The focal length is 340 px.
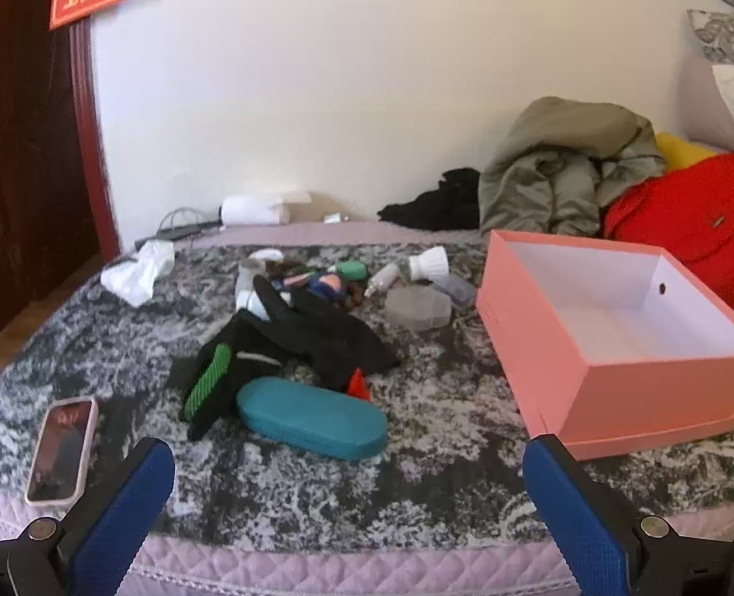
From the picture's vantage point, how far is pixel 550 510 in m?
0.085

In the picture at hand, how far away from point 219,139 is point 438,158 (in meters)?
0.535

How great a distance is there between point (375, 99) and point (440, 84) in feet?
0.514

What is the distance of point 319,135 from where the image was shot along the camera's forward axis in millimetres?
813

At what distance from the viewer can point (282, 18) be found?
25.88 inches

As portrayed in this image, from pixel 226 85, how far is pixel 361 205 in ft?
1.473

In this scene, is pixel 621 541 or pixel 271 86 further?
pixel 271 86

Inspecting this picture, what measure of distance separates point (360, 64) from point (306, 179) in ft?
1.025

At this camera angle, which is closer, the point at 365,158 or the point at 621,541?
the point at 621,541

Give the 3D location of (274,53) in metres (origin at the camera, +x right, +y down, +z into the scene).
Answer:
(-0.201, -0.563, 0.702)

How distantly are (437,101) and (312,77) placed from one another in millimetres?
293

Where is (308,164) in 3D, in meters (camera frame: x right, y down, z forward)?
(-0.137, -0.322, 0.848)

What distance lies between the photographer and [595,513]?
0.066m

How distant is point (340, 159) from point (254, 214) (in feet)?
0.796

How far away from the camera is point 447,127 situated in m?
0.811

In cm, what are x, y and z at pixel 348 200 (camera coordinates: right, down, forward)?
(-4.5, -24.2, 89.9)

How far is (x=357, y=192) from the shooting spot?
889mm

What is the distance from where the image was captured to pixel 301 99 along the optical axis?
30.20 inches

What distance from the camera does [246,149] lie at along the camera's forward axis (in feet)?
2.683

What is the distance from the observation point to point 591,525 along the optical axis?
66 millimetres
